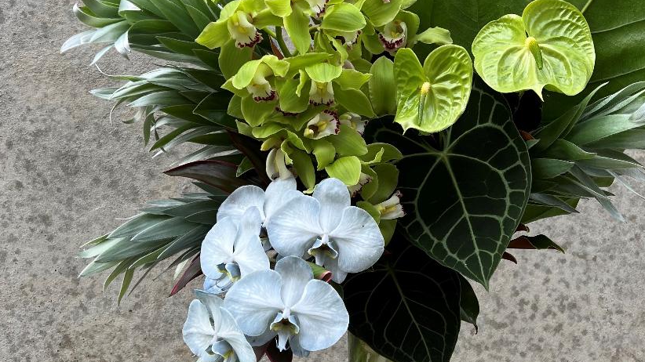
Edge to edge, how wide is the heart-shaped anthurium flower at column 537, row 50?
About 0.11 metres

Does the white orchid bloom at column 288, row 307 fit in 0.06 metres of space side to side?
Nope

